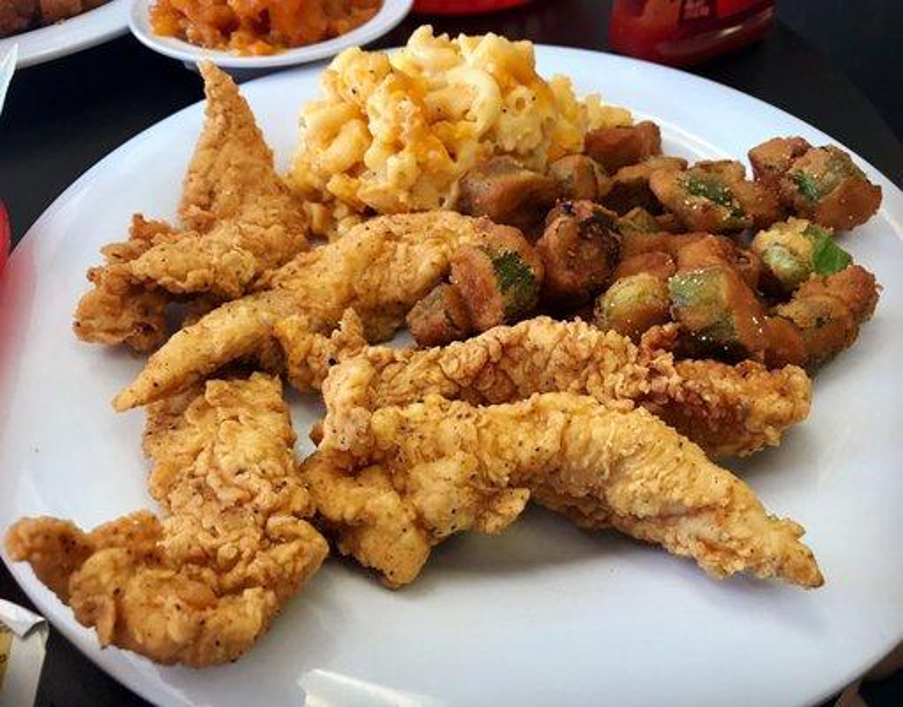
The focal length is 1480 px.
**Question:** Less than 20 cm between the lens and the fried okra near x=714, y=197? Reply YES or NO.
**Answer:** NO.

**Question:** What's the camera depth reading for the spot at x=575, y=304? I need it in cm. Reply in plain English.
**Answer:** Roughly 41.8 cm.

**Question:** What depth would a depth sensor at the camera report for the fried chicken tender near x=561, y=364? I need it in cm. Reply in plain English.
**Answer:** Somewhere near 38.0 cm.

